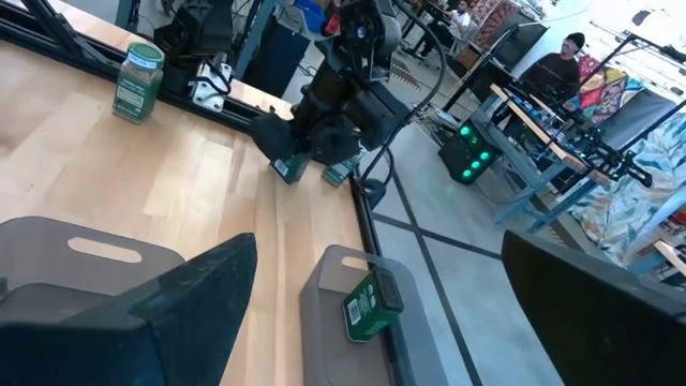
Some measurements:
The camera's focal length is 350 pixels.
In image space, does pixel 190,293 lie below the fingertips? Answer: Yes.
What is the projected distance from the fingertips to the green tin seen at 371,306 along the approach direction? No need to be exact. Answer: Along where the gripper points, the separation between its tips and the green tin seen at 371,306 is 25cm.
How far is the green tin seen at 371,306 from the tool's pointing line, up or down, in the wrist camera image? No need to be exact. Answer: Aligning the fingers with the green tin seen at 371,306, as seen in the wrist camera, takes a vertical move of 22cm down.
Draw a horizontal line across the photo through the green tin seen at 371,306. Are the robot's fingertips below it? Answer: No.
